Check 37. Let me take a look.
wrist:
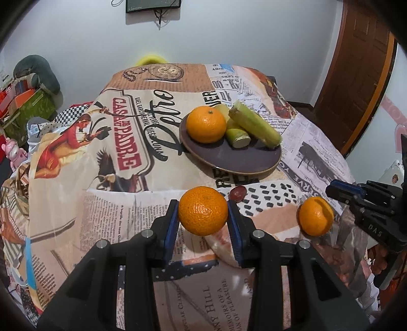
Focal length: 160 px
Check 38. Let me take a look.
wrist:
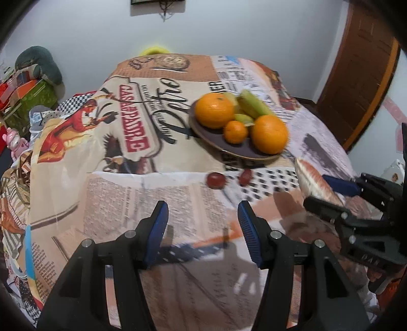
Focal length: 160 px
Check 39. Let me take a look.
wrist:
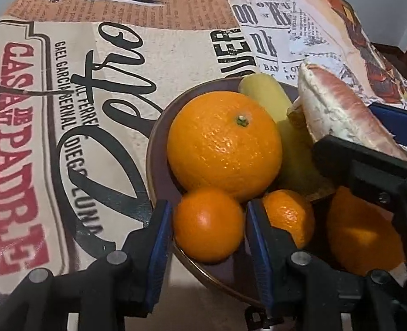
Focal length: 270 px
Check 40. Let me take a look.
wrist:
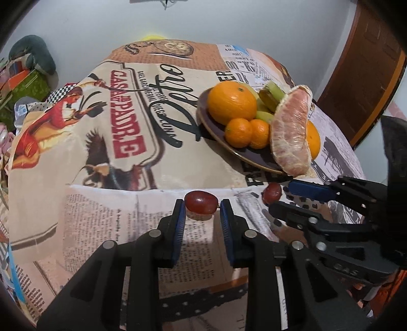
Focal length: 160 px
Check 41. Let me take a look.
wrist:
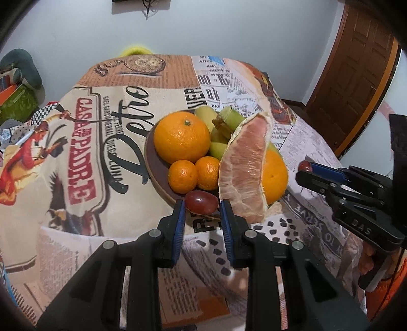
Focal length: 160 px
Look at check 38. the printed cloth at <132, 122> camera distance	259 millimeters
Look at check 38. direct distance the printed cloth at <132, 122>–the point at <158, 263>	235 millimeters
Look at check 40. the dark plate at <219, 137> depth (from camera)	169 millimeters
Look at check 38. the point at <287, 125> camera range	323 millimeters
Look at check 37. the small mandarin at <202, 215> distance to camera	97 millimeters
